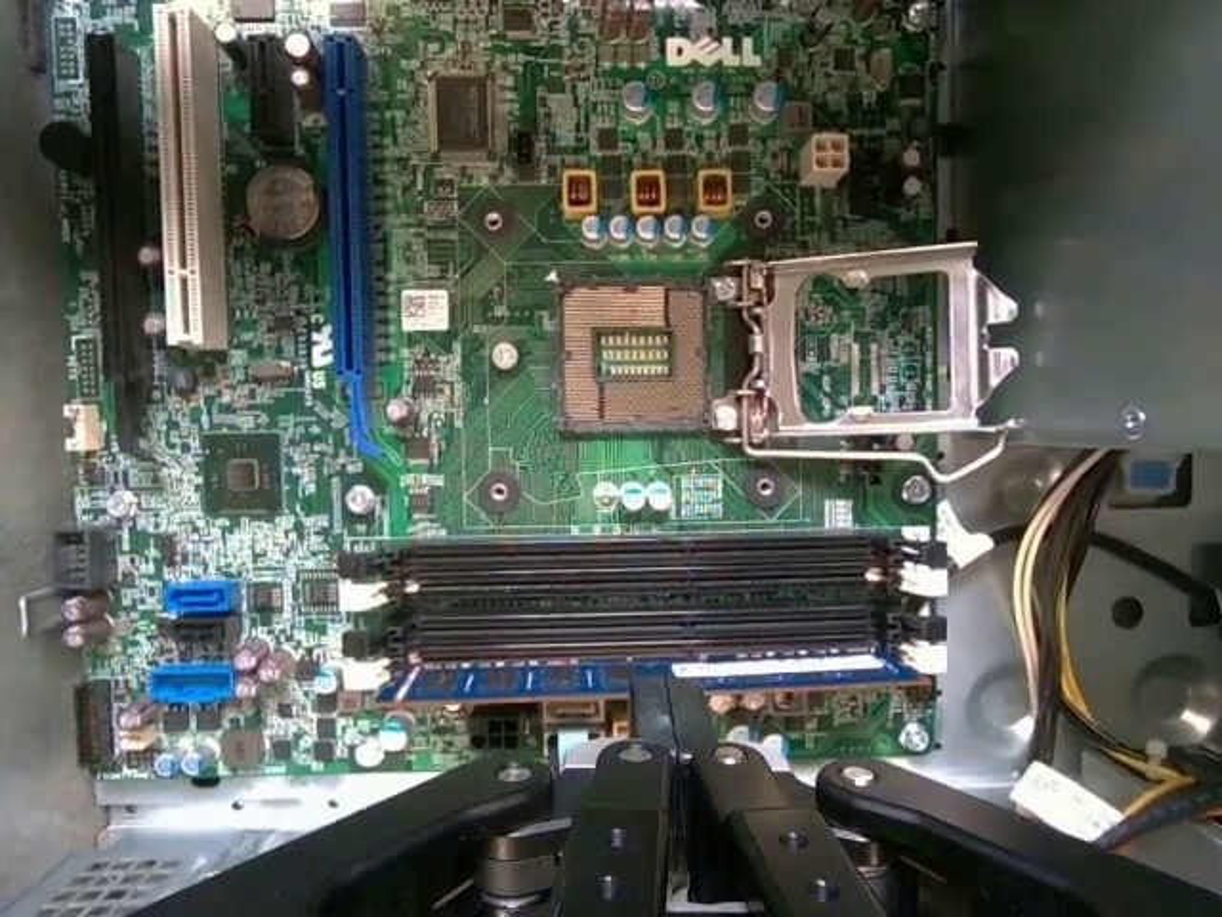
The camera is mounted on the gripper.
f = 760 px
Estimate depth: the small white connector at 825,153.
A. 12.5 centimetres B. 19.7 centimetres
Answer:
B.
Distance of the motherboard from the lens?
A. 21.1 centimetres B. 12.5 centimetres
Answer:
A.
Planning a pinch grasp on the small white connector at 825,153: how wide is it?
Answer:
1.3 centimetres
